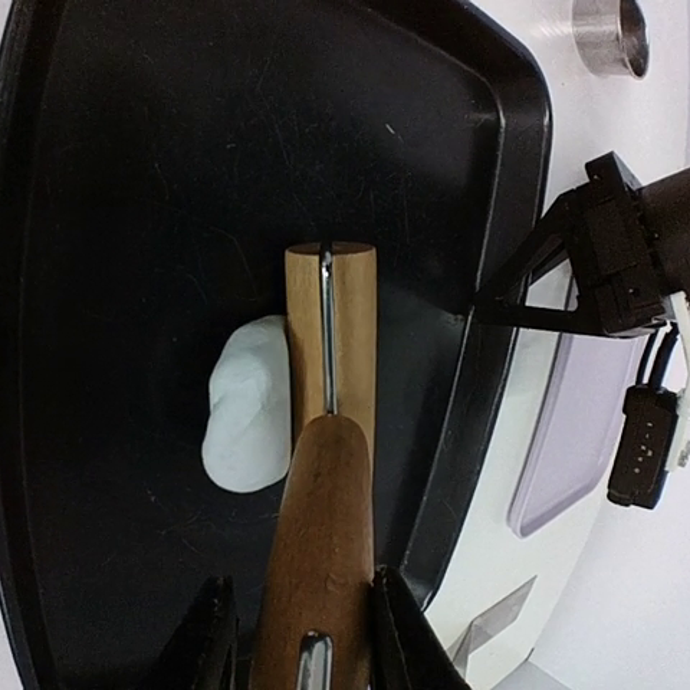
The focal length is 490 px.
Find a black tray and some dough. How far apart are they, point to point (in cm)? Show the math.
Black tray: at (138, 214), depth ≈ 14.3 cm
Dough: at (250, 424), depth ≈ 15.9 cm
Difference in the image plane ≈ 7.4 cm
Depth difference = 15.9 − 14.3 = 1.6 cm
Straight-line distance = √(difference in the image plane² + depth difference²) = √(7.4² + 1.6²) = 7.6 cm
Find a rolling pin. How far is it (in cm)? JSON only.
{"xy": [329, 339], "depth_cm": 15.4}
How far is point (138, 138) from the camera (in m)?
0.14
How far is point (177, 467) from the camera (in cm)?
17.6
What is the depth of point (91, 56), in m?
0.12
